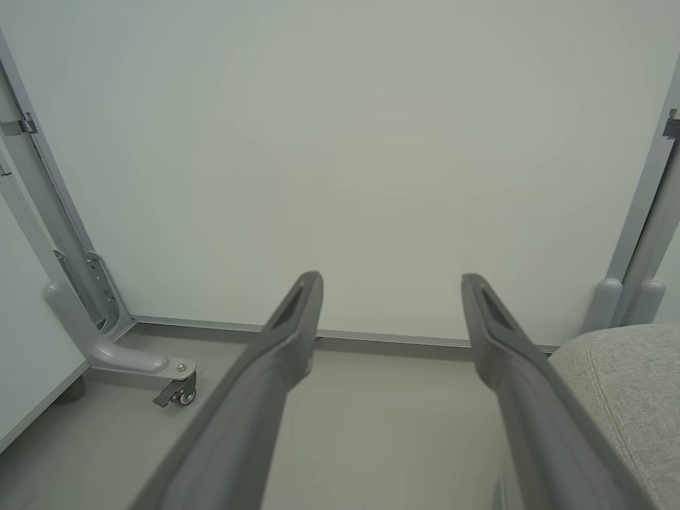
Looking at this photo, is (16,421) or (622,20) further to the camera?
(16,421)

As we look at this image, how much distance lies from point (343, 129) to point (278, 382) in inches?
18.61

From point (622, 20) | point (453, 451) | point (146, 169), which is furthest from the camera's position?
point (146, 169)

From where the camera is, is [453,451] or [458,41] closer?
[458,41]

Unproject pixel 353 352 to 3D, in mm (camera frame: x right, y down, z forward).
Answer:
(30, 212, 760)

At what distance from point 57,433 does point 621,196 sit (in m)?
1.02

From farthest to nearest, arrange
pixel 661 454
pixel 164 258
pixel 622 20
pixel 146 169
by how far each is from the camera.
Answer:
pixel 164 258
pixel 146 169
pixel 622 20
pixel 661 454

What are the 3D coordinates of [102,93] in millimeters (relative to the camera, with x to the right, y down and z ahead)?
(-363, -247, 561)

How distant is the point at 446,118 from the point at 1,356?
2.447 ft

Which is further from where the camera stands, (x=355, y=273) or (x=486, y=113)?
(x=355, y=273)

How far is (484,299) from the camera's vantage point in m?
0.09

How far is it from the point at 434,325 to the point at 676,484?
1.517ft

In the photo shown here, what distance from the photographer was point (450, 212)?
529 mm

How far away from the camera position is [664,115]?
398 mm

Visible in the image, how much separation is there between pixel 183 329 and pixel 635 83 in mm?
975

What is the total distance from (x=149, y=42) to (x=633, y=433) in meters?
0.69

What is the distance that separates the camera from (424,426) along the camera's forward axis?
0.59 metres

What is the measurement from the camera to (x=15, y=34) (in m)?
0.54

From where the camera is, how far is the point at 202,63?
0.50 m

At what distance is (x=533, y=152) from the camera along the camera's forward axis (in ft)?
1.50

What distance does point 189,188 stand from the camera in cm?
61.4

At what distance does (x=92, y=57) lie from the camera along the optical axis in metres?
0.53

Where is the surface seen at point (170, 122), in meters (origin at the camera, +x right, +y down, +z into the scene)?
(-0.260, -0.204, 0.561)
